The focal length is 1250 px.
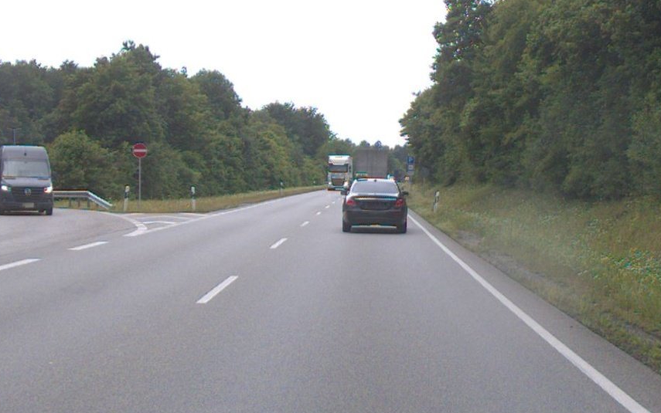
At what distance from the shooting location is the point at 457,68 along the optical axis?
64.7 meters

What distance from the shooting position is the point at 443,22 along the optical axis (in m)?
65.6

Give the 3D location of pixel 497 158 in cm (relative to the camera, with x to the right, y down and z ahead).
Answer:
(827, -226, 6145)

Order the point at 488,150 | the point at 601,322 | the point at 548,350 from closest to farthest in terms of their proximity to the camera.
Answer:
the point at 548,350
the point at 601,322
the point at 488,150

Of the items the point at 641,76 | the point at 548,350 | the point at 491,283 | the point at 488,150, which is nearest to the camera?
the point at 548,350

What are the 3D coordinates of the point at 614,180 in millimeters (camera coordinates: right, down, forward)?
(8106, -708, 35329)

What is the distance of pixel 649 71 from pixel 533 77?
1620 centimetres

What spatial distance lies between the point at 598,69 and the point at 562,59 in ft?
11.1

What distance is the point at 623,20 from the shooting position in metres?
32.8

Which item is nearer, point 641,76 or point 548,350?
point 548,350

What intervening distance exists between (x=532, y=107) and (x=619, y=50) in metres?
19.1

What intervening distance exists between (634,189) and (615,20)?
4462 mm

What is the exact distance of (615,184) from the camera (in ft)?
115

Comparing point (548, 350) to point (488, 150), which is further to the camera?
point (488, 150)

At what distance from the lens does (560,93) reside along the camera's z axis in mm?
43083

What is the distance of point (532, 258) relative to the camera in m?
22.5

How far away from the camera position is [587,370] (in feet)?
31.6

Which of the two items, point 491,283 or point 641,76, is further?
point 641,76

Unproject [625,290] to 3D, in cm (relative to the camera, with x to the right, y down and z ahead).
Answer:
(373, 101, 1564)

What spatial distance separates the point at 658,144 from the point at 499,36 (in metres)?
24.3

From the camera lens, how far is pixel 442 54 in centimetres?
6592

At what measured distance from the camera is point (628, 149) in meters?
31.4

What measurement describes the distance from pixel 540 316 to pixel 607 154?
2393cm
